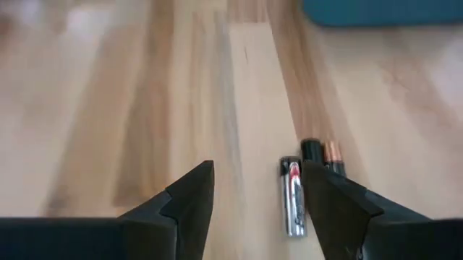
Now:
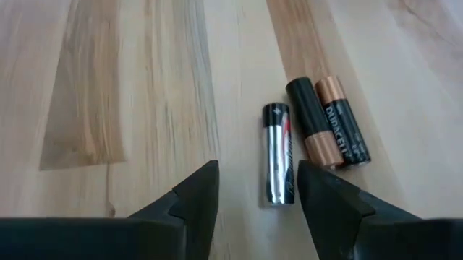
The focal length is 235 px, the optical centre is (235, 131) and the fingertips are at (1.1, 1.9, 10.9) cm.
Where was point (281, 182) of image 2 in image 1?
[295, 218]
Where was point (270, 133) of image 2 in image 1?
[286, 181]
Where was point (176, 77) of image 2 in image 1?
[211, 138]
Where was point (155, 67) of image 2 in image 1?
[196, 130]
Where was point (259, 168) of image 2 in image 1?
[278, 209]
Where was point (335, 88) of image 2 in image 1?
[334, 151]
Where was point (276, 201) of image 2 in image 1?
[292, 234]
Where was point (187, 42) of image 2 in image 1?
[221, 112]
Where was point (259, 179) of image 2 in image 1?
[279, 218]
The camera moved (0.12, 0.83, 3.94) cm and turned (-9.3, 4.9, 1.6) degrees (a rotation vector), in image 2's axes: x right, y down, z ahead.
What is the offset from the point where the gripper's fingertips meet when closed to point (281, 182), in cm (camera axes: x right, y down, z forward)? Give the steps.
Match in image 1: (295, 218)
Lens distortion: small
Corrected for the turn = (295, 218) rotated by (9.3, -4.9, -1.6) degrees = (274, 174)
Shift in y = 174 - 182 = -8 px, too small to triangulate
Depth by eye ≈ 10.3 cm
Right of the camera = (x - centre x) * depth / focal length = (281 - 235) * 10.3 / 235 = 2.0 cm
Down from the camera = (y - centre y) * depth / focal length = (182 - 131) * 10.3 / 235 = 2.2 cm
Offset = (right, down, depth) - fingertips = (2.0, 2.2, 10.3) - (1.1, 1.9, 10.9) = (0.9, 0.3, -0.6) cm
Between the fingers? yes
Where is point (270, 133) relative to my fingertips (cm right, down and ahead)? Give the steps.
Match in image 1: (286, 181)
Lens distortion: small
Corrected for the turn = (286, 181) rotated by (9.3, -4.9, -1.6) degrees = (265, 141)
Shift in y = 141 - 133 = 8 px, too small to triangulate
Depth by eye ≈ 11.0 cm
Right of the camera = (x - centre x) * depth / focal length = (270 - 235) * 11.0 / 235 = 1.6 cm
Down from the camera = (y - centre y) * depth / focal length = (133 - 131) * 11.0 / 235 = 0.1 cm
Offset = (right, down, depth) - fingertips = (1.6, 0.1, 11.0) - (1.1, 1.9, 10.9) = (0.5, -1.8, 0.1) cm
Between the fingers? maybe
